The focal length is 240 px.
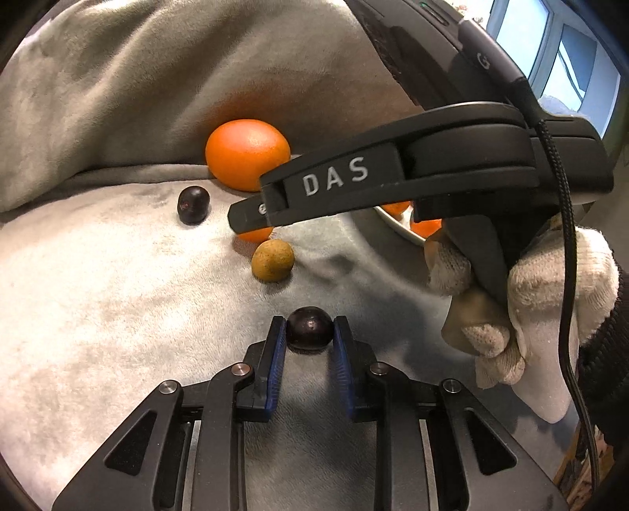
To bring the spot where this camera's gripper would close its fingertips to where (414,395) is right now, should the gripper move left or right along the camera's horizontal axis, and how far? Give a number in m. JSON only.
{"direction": "right", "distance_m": 0.033}

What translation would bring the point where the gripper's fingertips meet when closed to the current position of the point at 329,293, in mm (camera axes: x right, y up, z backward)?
(12, 14, -22)

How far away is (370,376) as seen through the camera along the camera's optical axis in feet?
0.244

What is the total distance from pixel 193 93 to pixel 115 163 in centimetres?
10.3

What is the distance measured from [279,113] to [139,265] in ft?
0.556

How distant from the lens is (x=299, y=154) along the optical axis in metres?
0.238

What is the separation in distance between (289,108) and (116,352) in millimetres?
224

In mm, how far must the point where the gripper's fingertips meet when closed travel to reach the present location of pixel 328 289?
31

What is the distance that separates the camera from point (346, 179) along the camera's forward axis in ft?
0.188

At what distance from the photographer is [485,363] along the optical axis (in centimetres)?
8.2

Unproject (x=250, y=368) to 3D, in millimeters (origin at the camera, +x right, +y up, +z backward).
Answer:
(-21, -38, -79)

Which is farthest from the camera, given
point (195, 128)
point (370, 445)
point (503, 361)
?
point (195, 128)

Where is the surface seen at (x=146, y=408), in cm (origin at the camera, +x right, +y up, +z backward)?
(-5.1, -4.6, -5.1)

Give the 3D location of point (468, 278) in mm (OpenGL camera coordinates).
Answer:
(64, -7, -83)

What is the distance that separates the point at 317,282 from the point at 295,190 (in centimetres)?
9.4

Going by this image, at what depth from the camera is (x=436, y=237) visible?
9.8cm

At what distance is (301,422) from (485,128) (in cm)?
13.0

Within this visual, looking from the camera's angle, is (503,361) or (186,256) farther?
(186,256)

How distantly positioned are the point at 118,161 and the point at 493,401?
1.243ft

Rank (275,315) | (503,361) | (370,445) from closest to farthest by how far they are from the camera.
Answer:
(503,361)
(370,445)
(275,315)

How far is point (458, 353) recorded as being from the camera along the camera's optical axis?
141mm

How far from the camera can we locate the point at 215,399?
6.2cm

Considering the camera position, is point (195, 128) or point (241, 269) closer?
point (241, 269)

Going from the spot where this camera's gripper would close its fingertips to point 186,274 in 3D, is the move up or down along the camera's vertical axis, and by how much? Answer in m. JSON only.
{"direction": "up", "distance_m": 0.027}

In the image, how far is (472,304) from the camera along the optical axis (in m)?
0.082

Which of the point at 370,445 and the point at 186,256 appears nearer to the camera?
the point at 370,445

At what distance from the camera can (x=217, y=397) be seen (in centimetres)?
6.3
